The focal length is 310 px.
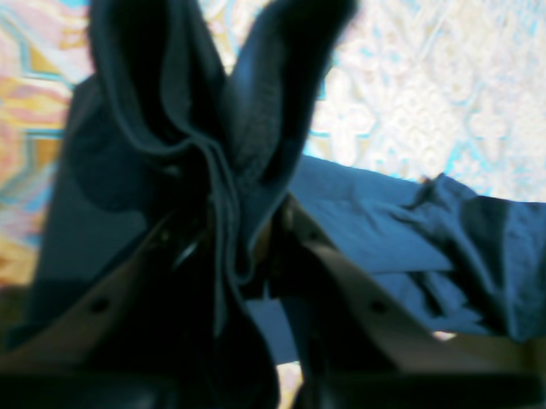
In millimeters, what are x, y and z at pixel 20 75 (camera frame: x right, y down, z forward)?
(-134, -69, 152)

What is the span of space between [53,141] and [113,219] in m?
0.05

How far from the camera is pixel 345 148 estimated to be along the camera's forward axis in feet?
0.88

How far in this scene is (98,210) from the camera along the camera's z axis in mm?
152

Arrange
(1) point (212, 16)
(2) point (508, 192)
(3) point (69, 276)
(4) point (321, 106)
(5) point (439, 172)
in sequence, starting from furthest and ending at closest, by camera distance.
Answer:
(2) point (508, 192), (5) point (439, 172), (4) point (321, 106), (1) point (212, 16), (3) point (69, 276)

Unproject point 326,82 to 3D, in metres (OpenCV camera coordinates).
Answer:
(0.044, -0.103, 0.265)

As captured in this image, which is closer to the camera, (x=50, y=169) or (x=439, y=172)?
(x=50, y=169)

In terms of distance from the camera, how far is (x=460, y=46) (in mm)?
386

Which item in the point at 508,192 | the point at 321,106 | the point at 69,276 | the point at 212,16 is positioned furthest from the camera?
the point at 508,192

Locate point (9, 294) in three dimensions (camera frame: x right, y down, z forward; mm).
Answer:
(-129, 44, 139)

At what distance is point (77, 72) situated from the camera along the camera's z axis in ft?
0.55

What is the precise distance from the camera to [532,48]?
0.49m

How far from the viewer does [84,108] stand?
6.32 inches

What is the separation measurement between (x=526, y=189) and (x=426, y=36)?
0.816 ft

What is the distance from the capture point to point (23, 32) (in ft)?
0.51

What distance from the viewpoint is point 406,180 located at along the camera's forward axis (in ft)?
0.93

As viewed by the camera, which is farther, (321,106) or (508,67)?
(508,67)

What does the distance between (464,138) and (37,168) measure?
0.41 meters

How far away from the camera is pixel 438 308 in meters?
0.27

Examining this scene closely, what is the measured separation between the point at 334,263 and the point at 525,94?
53.7cm

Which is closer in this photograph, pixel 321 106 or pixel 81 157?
pixel 81 157

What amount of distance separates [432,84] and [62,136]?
0.35m

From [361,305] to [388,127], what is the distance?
0.27 metres
